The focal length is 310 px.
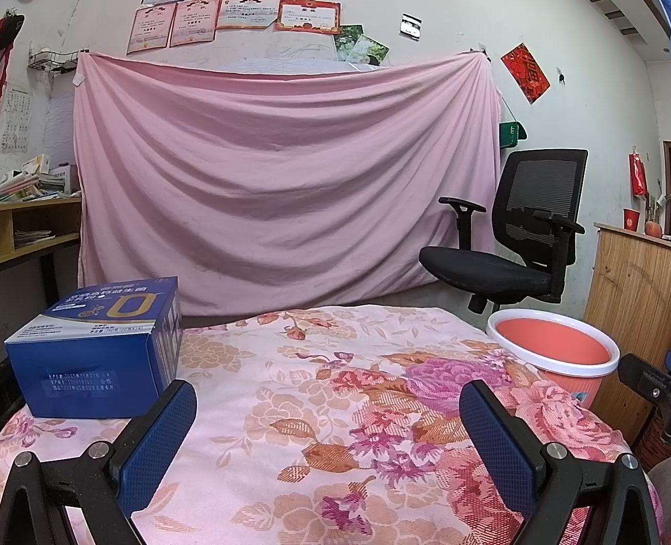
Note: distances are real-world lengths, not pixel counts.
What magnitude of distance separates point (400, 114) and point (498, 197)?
0.544 metres

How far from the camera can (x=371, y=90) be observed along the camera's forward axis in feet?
3.684

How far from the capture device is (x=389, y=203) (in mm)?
1246

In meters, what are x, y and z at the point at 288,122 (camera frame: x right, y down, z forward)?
(-0.171, -0.571, 1.082)

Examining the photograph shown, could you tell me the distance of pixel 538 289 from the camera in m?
0.801

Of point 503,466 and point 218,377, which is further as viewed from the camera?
point 218,377

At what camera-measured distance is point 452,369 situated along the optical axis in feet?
0.988

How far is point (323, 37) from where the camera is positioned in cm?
106.6

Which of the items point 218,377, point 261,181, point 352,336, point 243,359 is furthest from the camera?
point 261,181

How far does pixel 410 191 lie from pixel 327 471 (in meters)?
1.223

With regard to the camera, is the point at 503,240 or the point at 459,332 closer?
the point at 459,332

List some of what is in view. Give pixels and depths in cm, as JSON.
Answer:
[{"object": "pink sheet", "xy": [282, 180], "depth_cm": 111.4}, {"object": "floral cloth", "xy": [303, 439], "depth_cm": 19.1}, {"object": "black office chair", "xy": [522, 236], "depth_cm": 111.3}, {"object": "blue carton box", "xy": [102, 350], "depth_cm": 17.2}]

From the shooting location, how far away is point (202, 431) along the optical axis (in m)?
0.187

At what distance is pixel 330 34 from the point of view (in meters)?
1.067

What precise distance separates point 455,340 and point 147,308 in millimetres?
381

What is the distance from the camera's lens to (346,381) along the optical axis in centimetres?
26.9

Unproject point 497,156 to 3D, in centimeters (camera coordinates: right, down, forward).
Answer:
(76.4, -55.7, 126.7)

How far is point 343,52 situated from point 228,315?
120.5 cm
